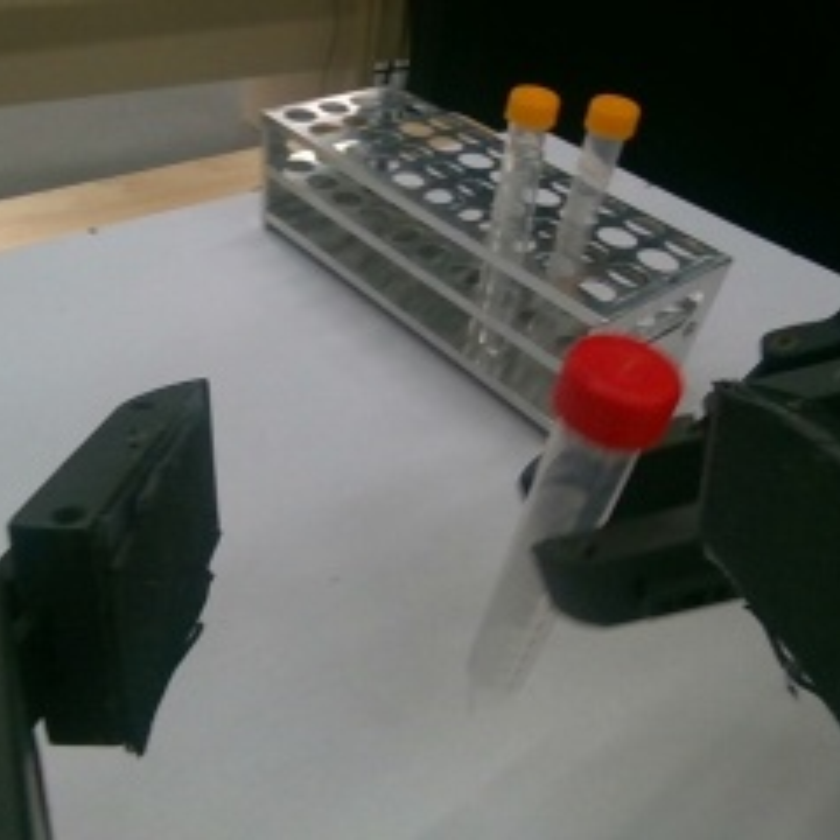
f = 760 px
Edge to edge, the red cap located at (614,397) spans 0.02m.
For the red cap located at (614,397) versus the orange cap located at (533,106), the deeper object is the orange cap.
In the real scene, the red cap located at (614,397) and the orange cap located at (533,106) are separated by 0.23m, point to point.
